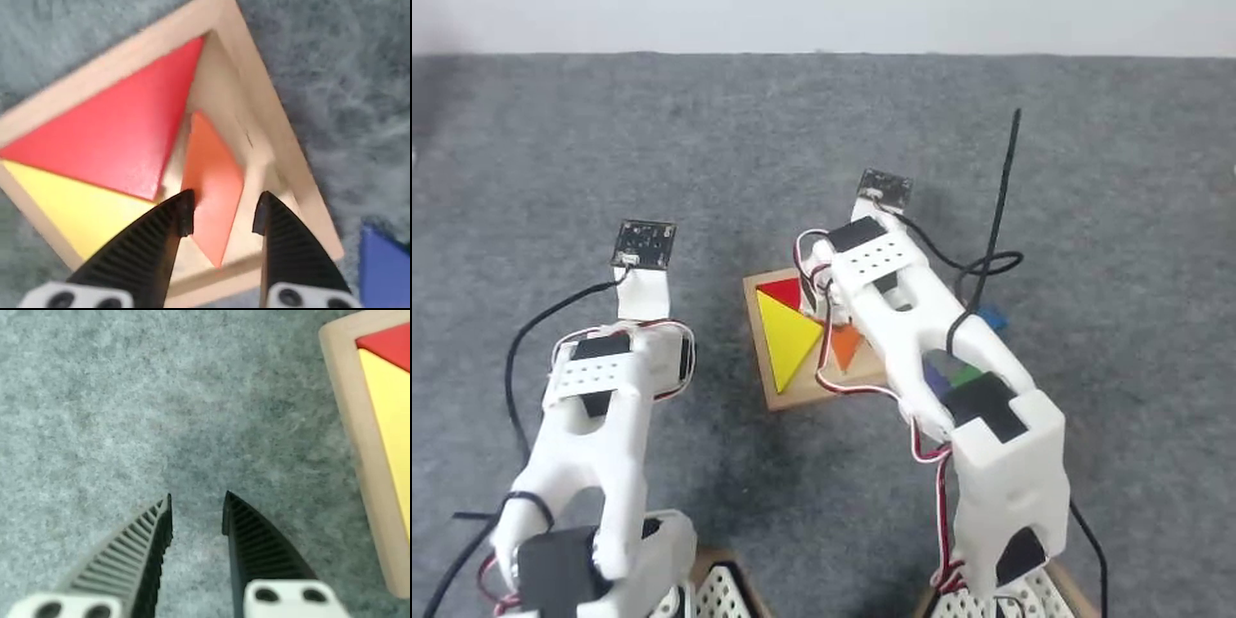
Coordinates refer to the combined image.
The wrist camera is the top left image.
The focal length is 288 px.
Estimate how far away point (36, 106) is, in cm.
11.7
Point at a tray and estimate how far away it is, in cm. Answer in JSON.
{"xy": [282, 147], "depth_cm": 11.2}
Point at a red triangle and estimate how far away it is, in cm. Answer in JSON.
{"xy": [122, 145], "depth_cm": 12.2}
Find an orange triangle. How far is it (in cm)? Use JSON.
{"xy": [215, 183], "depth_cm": 12.7}
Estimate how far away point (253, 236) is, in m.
0.140
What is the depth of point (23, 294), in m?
0.164
